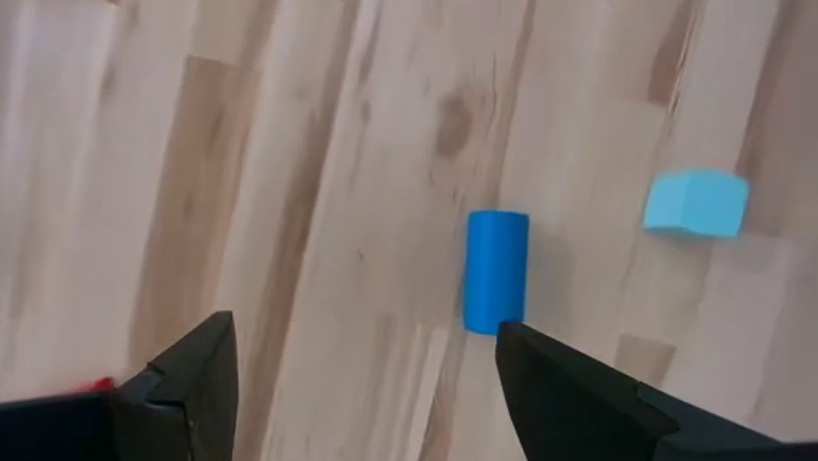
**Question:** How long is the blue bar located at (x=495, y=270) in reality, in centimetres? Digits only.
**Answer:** 6.3

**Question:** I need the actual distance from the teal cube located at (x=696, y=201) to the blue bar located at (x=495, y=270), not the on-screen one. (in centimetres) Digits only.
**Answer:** 10.8

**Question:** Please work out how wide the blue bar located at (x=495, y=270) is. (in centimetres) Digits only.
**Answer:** 3.0

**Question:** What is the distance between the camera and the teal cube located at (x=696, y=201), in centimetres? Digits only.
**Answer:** 23.3

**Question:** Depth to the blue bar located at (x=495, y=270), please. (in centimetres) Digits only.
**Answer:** 23.3

